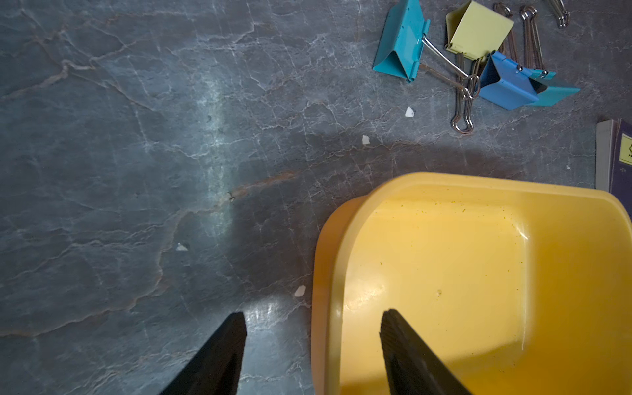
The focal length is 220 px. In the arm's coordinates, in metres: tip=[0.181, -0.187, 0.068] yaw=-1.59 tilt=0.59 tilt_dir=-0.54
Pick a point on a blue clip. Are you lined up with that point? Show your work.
Blue clip: at (508, 89)
Going straight down, the gripper lands at: (313, 320)
Error right in the image ≈ 0.191 m
Error up in the image ≈ 0.140 m
Image right, in the arm's axes = (cos(yaw), sin(yaw)) = (cos(-1.59), sin(-1.59)) = (-0.019, -1.000)
Image up, in the arm's axes = (-sin(yaw), cos(yaw)) = (1.000, -0.019)
Move = error right × image right + error up × image up = 0.191 × (-0.019, -1.000) + 0.140 × (1.000, -0.019) = (0.136, -0.194) m
New position = tip + move = (0.181, -0.187) + (0.136, -0.194) = (0.317, -0.381) m
Distance to move = √(0.136² + (-0.194)²) = 0.237 m
Lined up (within 0.02 m)? 0.237 ≥ 0.02, so no
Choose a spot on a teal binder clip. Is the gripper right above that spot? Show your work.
Teal binder clip: at (405, 40)
Going straight down, the gripper lands at: (313, 320)
Error right in the image ≈ 0.084 m
Error up in the image ≈ 0.160 m
Image right, in the arm's axes = (cos(yaw), sin(yaw)) = (cos(-1.59), sin(-1.59)) = (-0.019, -1.000)
Image up, in the arm's axes = (-sin(yaw), cos(yaw)) = (1.000, -0.019)
Move = error right × image right + error up × image up = 0.084 × (-0.019, -1.000) + 0.160 × (1.000, -0.019) = (0.158, -0.087) m
New position = tip + move = (0.181, -0.187) + (0.158, -0.087) = (0.339, -0.274) m
Distance to move = √(0.158² + (-0.087)²) = 0.180 m
Lined up (within 0.02 m)? 0.180 ≥ 0.02, so no
